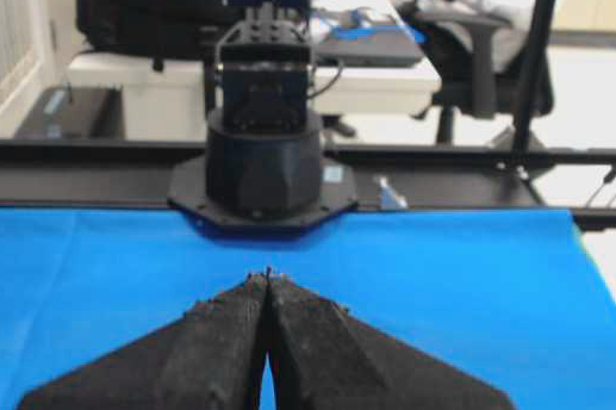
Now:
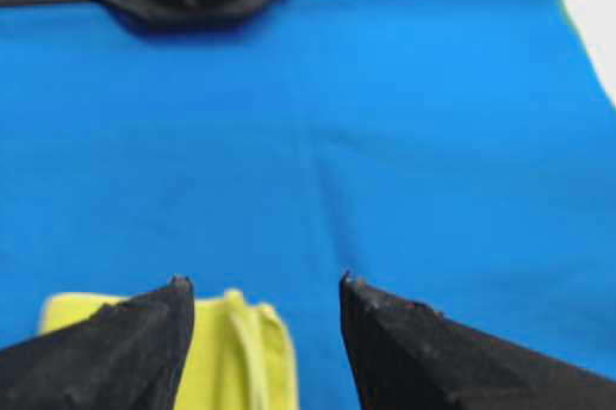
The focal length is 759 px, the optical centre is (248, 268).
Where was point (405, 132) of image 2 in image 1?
[442, 328]
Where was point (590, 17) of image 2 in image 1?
[605, 250]
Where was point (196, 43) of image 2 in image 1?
[260, 247]
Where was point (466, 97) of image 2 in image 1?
[496, 304]
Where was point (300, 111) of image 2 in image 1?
[349, 305]
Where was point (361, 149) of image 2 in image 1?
[403, 338]
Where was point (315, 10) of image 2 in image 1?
[363, 229]
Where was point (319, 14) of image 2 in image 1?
[367, 233]
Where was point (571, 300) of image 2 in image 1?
out of view
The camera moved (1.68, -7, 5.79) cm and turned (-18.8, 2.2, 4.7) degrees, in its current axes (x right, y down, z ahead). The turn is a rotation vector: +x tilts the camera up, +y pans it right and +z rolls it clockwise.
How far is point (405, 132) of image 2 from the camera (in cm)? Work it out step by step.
Same point in image 1: (442, 328)
Lens distortion: small
Without the rotation = (442, 328) rotated by (18.8, -2.2, -4.7) degrees = (411, 60)
Disparity in y = 60 - 132 = -72 px
Pixels from centre = 60 - 268 = -208 px
Depth = (focal length * move down - pixels from centre * move ahead) / disparity = (759 * (-7) - (-208) * 5.79) / (-72) = (-5313 - (-1204.32)) / (-72) = -4108.68 / (-72) = 57.1 cm
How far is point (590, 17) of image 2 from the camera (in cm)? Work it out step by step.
Same point in image 1: (605, 250)
Lens distortion: small
Without the rotation = (605, 250) rotated by (18.8, -2.2, -4.7) degrees = (580, -38)
Disparity in y = -38 - 17 = -55 px
Pixels from centre = -38 - 268 = -306 px
Depth = (focal length * move down - pixels from centre * move ahead) / disparity = (759 * (-7) - (-306) * 5.79) / (-55) = (-5313 - (-1771.74)) / (-55) = -3541.26 / (-55) = 64.4 cm
